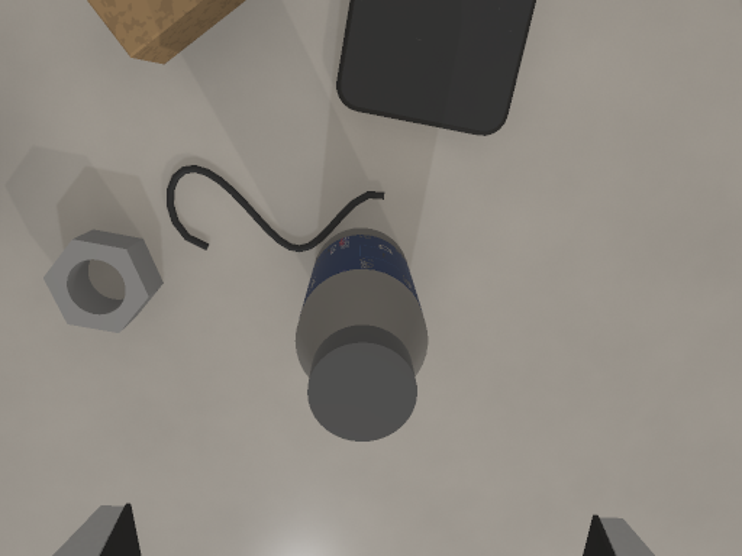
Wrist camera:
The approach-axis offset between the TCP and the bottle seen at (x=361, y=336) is 58 mm.
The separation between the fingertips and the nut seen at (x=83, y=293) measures 201 mm.
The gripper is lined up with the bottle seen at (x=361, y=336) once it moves 1 mm to the left and 9 mm up.
